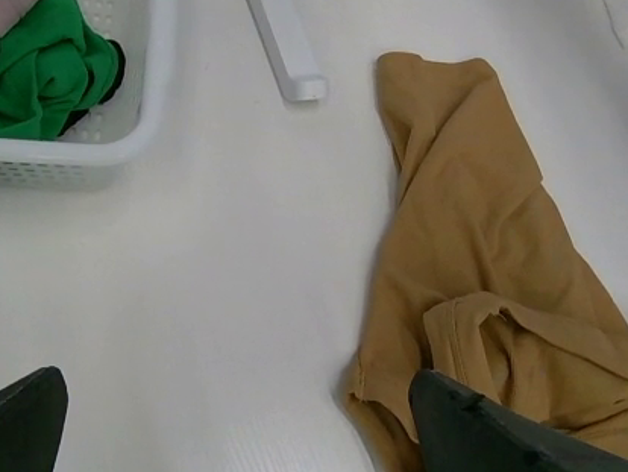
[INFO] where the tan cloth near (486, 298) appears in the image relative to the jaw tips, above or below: Above
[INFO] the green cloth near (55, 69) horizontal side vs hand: Left
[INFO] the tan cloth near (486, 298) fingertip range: 29.0 cm
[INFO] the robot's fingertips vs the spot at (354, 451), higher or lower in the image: Higher
